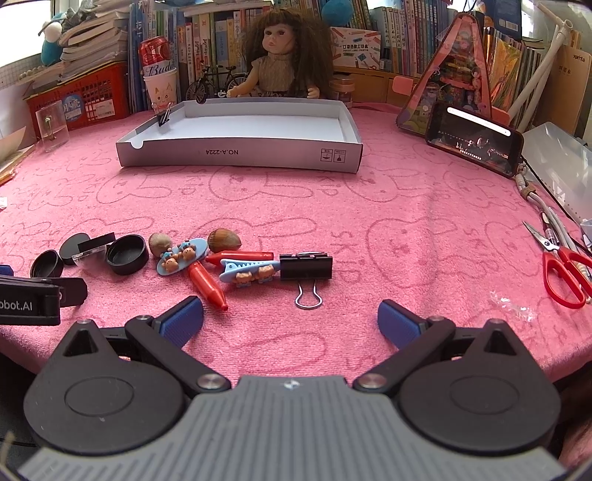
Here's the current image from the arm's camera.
[request] How much distance separates the camera from pixel (456,101)?
[reply] I'd say 14.7 in.
[request] How much distance separates the camera from pixel (321,296)?
[reply] I'd say 6.6 in.
[request] How much distance separates the camera from pixel (219,283)?
[reply] I'd say 6.8 in.
[request] How much distance separates the camera from pixel (511,180)?
[reply] I'd say 13.1 in.
[request] How much distance separates the camera from pixel (426,237)?
[reply] I'd say 8.3 in.
[request] How much distance separates the camera from pixel (140,259)?
[reply] I'd say 6.8 in.
